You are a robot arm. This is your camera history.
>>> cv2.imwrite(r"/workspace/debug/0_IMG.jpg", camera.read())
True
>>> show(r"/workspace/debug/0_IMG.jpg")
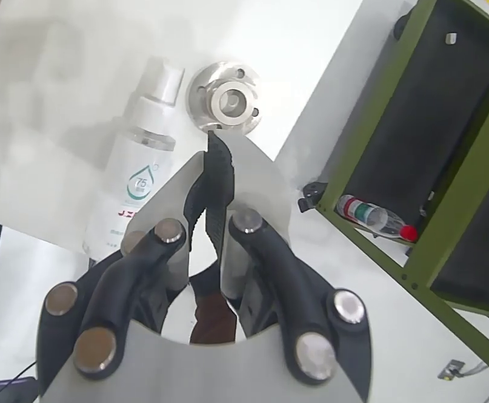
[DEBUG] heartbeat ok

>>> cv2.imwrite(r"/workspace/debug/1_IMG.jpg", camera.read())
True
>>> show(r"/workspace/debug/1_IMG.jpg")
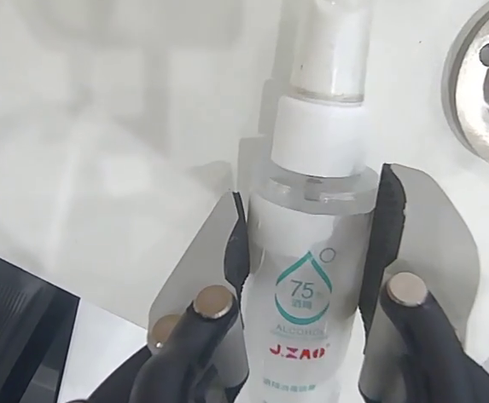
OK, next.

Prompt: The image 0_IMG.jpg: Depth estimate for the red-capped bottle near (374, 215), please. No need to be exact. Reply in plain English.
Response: Close to 78 cm.

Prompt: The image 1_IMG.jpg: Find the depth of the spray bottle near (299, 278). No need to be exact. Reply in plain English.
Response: 11 cm from the camera.

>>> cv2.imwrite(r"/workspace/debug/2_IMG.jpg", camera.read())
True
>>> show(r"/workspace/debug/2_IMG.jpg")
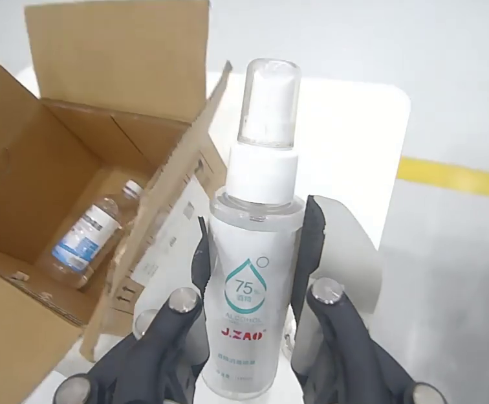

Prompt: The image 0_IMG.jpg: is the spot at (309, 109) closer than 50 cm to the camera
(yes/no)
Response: no

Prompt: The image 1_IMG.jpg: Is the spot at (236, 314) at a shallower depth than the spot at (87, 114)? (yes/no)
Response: yes

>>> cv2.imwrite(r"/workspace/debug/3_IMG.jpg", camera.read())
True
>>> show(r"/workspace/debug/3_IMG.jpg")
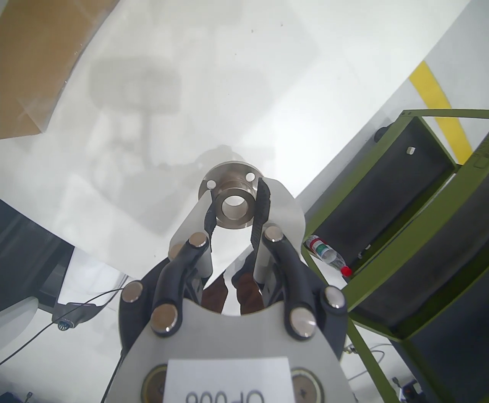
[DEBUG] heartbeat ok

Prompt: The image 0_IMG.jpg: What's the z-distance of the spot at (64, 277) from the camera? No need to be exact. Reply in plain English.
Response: Looks like 56 cm.

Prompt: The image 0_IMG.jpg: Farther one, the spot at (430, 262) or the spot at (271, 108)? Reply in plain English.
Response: The spot at (430, 262) is deeper.

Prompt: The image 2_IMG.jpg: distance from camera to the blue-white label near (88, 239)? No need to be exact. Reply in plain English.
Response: Somewhere near 46 cm.

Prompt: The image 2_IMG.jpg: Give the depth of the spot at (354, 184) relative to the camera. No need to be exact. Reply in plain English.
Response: The spot at (354, 184) sits about 45 cm away.

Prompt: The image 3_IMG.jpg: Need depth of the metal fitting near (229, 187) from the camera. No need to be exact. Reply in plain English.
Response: It's about 12 cm away.

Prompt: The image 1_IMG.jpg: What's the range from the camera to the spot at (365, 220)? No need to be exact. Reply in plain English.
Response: It's about 11 cm away.

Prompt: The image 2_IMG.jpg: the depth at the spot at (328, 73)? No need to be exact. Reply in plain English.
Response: The spot at (328, 73) sits about 143 cm away.

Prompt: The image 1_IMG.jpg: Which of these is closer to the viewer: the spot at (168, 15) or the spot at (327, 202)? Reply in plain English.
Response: The spot at (327, 202), it seems.

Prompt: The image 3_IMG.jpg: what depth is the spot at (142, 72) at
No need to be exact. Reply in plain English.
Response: Its depth is about 15 cm.

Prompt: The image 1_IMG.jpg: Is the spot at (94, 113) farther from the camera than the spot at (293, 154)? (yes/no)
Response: yes

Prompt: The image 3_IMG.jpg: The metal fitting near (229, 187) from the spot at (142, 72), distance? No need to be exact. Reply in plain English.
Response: Somewhere around 12 cm.

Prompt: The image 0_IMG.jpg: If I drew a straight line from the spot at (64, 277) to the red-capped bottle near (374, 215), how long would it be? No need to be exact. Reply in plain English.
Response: Best guess: 72 cm.

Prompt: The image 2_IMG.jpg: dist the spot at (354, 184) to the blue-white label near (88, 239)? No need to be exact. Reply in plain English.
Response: It's about 39 cm.

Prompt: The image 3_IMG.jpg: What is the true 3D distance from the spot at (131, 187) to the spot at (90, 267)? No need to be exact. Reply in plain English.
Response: 54 cm

